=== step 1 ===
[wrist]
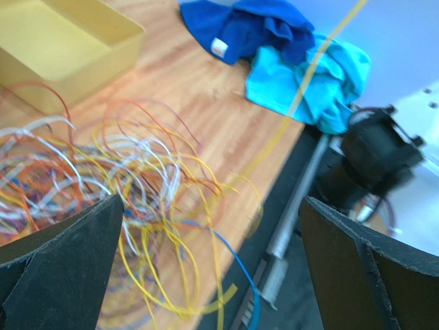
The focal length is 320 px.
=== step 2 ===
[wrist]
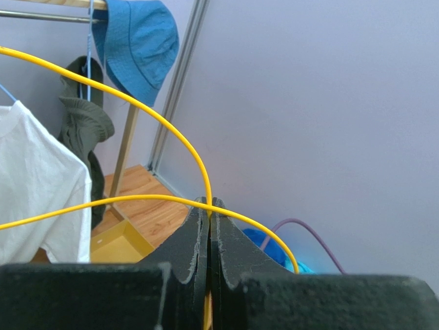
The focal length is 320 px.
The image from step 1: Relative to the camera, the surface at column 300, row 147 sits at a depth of 53.7 centimeters.
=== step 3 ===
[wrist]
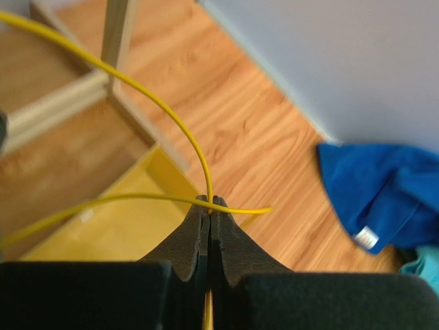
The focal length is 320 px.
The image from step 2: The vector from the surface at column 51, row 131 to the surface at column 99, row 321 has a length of 88.2 centimeters.
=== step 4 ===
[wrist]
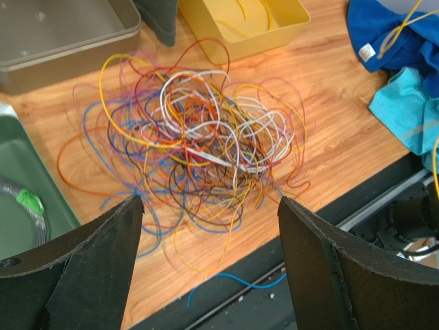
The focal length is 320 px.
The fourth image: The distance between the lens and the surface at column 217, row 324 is 37.0 centimeters.
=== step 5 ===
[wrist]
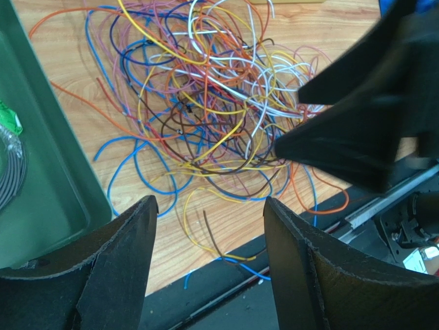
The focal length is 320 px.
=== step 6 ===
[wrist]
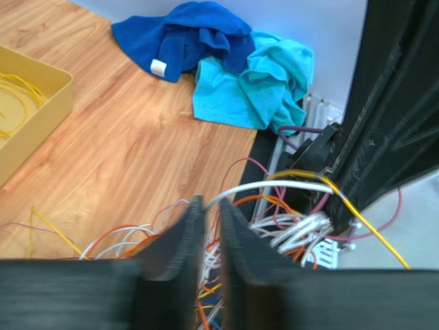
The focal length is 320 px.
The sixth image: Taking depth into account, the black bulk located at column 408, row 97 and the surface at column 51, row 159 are 41.1 centimeters apart.
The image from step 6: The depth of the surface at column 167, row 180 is 44.7 centimeters.
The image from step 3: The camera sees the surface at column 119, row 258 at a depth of 31.9 centimeters.
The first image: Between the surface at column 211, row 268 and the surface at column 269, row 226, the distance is 10.7 centimeters.
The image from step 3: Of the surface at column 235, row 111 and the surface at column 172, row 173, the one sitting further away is the surface at column 235, row 111.
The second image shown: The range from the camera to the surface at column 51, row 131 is 79.9 centimeters.
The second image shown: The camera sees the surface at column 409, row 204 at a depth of 72.8 centimeters.
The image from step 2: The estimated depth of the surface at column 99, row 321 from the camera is 2.9 centimeters.
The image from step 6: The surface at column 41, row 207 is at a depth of 36.7 centimeters.
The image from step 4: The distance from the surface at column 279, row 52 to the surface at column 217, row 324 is 43.8 centimeters.
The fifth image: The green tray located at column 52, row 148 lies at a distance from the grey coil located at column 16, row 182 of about 3.8 centimeters.
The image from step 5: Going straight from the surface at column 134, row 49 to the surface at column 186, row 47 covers 5.8 centimeters.
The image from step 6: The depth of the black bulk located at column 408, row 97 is 11.6 centimeters.
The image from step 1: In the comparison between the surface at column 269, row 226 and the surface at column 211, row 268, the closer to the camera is the surface at column 211, row 268.
